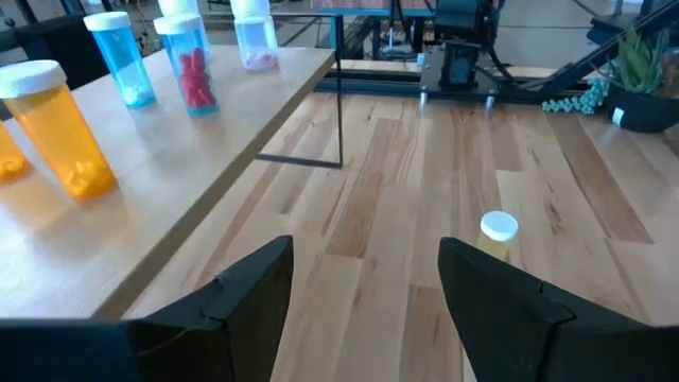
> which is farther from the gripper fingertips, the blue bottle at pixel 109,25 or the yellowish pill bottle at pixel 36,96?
blue bottle
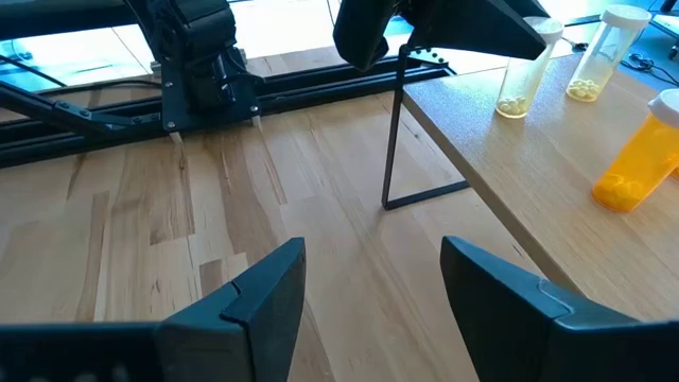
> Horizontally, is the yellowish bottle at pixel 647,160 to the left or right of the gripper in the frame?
right
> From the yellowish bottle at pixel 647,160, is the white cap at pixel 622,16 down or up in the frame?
up
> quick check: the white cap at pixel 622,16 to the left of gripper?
No.
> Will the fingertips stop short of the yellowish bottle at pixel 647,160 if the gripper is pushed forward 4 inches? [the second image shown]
No.
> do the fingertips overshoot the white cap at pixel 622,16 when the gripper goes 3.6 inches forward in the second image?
No.
